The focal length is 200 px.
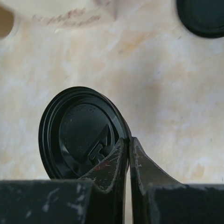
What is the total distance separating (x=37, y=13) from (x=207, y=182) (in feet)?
1.04

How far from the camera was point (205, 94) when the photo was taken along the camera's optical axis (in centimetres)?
25.7

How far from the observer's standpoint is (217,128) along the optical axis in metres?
0.25

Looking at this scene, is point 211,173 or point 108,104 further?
point 211,173

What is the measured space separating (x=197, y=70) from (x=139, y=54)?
85 millimetres

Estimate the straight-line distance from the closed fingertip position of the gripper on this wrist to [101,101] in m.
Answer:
0.04

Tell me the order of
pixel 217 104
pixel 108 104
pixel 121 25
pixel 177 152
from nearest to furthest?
pixel 108 104 < pixel 217 104 < pixel 177 152 < pixel 121 25

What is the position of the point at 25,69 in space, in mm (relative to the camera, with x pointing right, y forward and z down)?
(-151, 376, -76)

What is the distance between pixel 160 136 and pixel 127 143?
161 mm

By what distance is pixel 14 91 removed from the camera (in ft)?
1.27

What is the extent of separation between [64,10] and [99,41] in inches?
2.82

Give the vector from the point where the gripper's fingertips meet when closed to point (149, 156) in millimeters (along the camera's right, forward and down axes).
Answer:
(43, 141, 43)

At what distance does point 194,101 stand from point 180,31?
97 mm

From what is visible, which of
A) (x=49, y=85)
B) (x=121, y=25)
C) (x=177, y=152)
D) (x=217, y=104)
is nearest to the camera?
(x=217, y=104)

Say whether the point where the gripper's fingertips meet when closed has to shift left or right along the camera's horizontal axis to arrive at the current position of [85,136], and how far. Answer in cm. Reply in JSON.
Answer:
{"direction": "left", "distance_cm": 3.6}

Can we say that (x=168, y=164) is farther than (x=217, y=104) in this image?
Yes

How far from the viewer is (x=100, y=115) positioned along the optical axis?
17.0 cm

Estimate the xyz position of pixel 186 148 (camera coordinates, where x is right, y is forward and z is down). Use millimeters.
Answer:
(102, 269, 50)

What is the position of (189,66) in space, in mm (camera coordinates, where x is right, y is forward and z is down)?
(105, 264, -62)

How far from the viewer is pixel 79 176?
178 mm

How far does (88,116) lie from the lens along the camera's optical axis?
0.18m

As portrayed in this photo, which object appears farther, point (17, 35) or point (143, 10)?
point (17, 35)

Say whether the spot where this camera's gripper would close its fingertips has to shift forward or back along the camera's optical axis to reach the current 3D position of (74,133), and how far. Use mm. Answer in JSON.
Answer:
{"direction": "forward", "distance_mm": 35}

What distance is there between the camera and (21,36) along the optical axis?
0.38 meters

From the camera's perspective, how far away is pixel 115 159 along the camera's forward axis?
10.0 centimetres

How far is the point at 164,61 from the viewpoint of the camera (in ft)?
0.91

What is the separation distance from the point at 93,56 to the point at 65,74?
0.06 m
